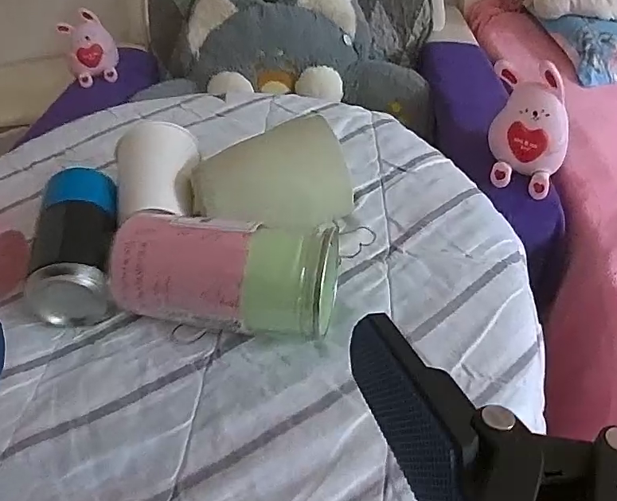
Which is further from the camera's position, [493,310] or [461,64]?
[461,64]

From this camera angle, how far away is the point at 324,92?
0.898m

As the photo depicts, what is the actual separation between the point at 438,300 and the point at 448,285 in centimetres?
1.4

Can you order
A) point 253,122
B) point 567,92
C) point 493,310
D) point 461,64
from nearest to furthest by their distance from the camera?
point 493,310 → point 253,122 → point 567,92 → point 461,64

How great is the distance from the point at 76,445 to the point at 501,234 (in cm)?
32.5

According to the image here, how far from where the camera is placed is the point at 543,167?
59.3 centimetres

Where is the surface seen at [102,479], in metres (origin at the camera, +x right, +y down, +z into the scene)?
(-0.103, 0.130, 0.231)

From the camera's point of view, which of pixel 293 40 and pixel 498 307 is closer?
pixel 498 307

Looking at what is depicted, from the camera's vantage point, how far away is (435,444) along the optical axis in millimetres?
83

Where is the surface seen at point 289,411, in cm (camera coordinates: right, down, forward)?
(-0.7, 8.9, 26.4)

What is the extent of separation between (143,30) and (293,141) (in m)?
0.911

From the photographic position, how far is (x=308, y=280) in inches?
10.32

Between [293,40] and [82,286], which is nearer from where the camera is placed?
[82,286]

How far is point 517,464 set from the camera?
73 mm

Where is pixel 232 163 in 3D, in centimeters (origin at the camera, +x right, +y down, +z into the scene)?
(-5.1, -6.0, 33.1)

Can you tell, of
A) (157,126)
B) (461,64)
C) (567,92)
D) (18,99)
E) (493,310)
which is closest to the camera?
(493,310)

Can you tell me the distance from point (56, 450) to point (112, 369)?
64 millimetres

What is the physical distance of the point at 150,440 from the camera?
25.0 cm

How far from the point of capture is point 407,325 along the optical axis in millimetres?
302

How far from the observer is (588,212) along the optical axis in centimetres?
59.0

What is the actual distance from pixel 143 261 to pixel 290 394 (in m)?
0.116

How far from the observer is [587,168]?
63.9 centimetres

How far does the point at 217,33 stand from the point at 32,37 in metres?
0.811
